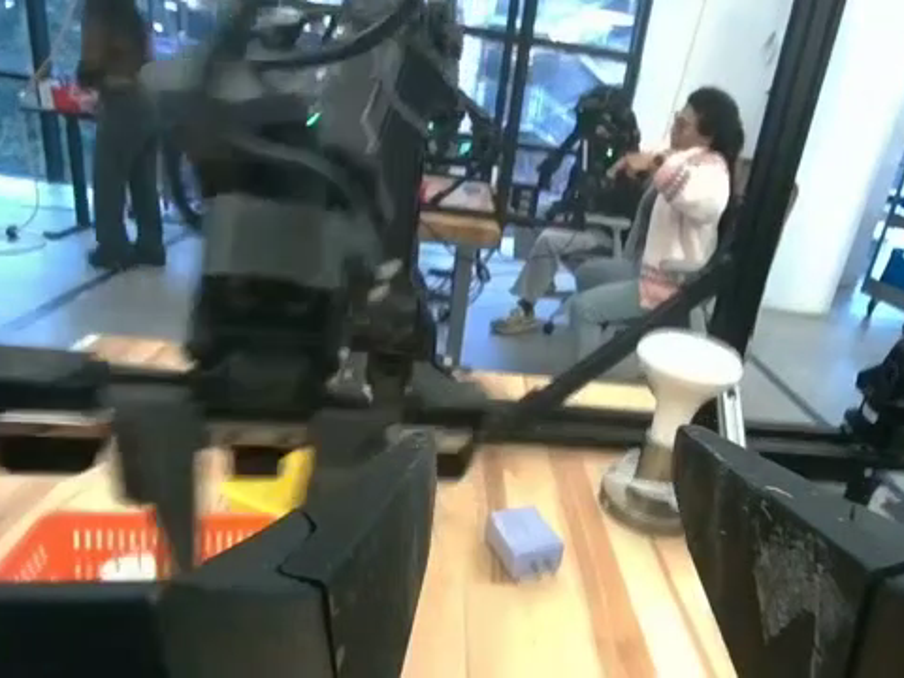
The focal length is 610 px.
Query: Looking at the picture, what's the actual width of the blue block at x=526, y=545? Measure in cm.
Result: I'd estimate 4.9 cm.
